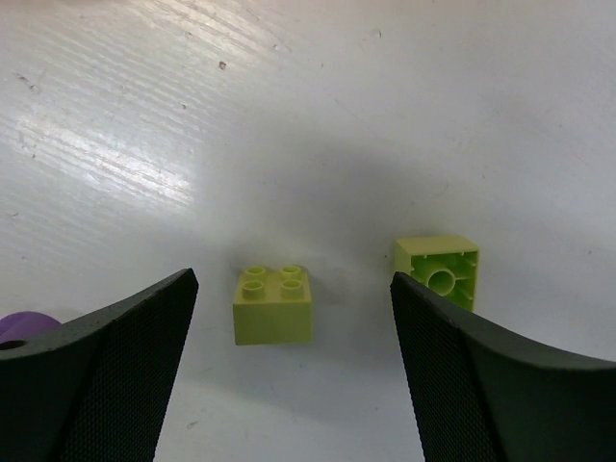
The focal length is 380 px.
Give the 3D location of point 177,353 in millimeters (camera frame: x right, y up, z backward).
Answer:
(-45, -42, -130)

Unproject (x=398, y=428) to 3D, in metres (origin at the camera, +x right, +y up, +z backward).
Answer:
(0.052, -0.109, -0.209)

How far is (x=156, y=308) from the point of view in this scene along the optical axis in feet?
0.37

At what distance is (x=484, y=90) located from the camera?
160mm

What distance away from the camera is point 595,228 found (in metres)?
0.18

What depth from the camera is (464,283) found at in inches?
6.42

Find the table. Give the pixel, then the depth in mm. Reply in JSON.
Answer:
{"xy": [385, 115], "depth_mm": 160}

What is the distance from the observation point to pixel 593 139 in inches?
6.65

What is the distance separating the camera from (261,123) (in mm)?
158

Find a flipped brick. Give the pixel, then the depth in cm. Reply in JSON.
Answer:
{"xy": [441, 269], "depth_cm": 15.8}

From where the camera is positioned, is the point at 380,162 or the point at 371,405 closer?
the point at 380,162

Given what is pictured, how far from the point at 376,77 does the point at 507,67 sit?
5.6cm

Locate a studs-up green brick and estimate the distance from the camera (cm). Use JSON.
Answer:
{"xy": [272, 306], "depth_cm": 15.2}

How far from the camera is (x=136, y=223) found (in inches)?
6.55

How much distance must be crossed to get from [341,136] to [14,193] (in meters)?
0.14

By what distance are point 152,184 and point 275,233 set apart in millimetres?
57

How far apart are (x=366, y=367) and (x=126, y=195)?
0.14m

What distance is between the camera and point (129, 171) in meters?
0.16

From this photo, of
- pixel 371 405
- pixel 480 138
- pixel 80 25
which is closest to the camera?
pixel 80 25
